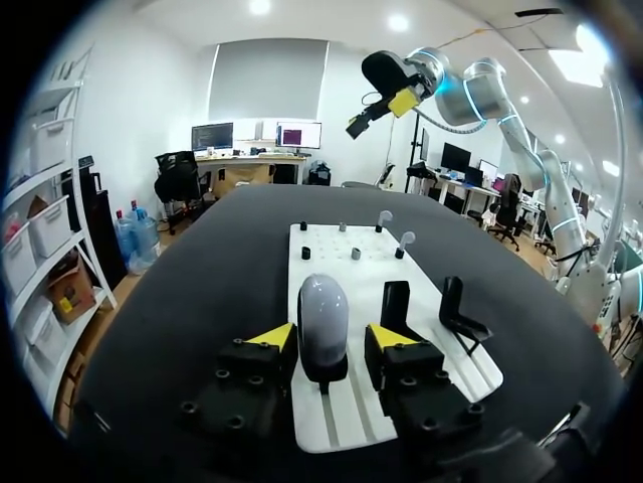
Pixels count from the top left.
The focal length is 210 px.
the pale grey earbud case at (323, 323) camera depth ... 9.7 cm
estimated depth of point (187, 342) ... 12.6 cm
estimated 3D distance, point (187, 342) to point (177, 251) ... 16.7 cm
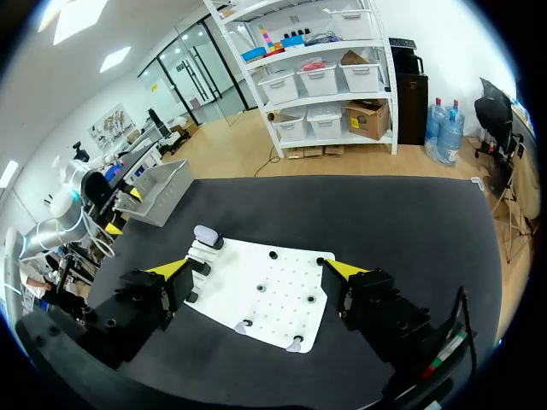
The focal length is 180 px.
the earbud case at (206, 233) camera depth ... 32.0 cm
estimated depth of the earbuds at (295, 344) ... 16.3 cm
estimated 3D distance, the earbuds at (295, 344) to the white board at (273, 295) ... 9.2 cm
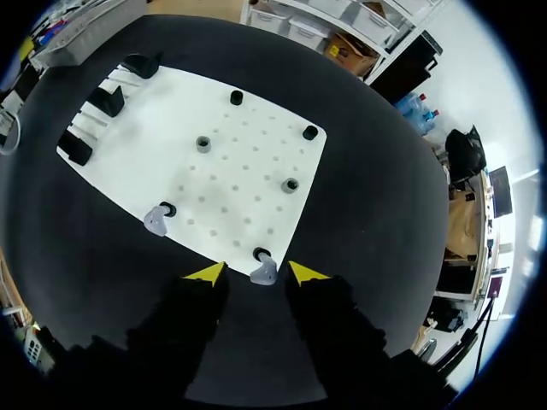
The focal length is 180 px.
the earbud at (264, 272) camera depth ... 10.7 cm
estimated depth of point (141, 175) ... 12.9 cm
estimated 3D distance, the earbud at (264, 272) to point (270, 176) ... 8.0 cm
